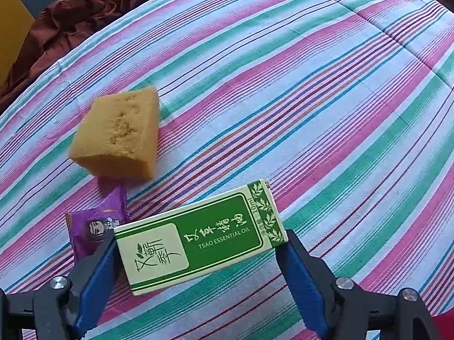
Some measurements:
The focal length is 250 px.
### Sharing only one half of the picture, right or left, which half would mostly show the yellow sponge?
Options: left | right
left

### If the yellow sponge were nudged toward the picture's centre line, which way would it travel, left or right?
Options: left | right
right

